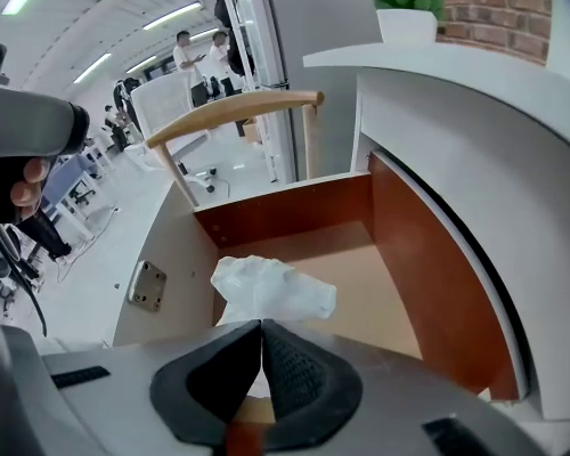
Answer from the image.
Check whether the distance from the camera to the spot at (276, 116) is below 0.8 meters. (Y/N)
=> Y
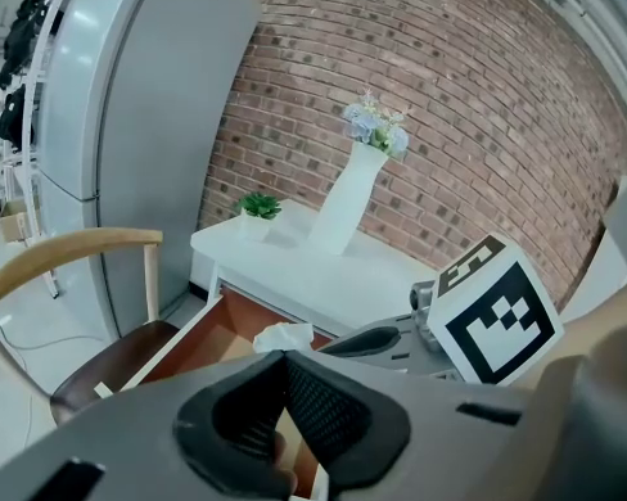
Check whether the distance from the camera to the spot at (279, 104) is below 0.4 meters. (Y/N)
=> N
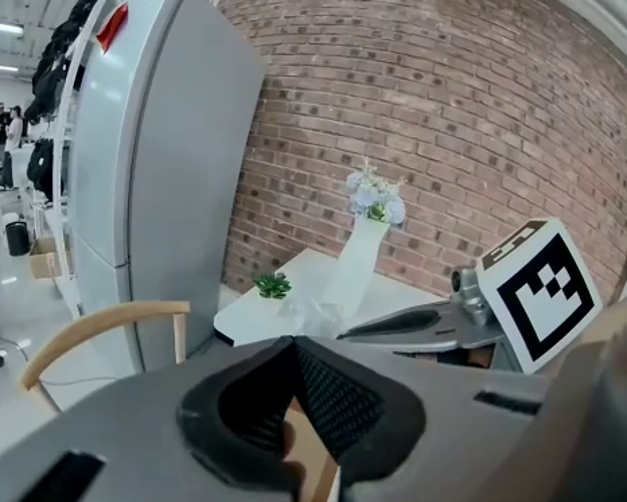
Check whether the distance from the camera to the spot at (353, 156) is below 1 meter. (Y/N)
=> Y
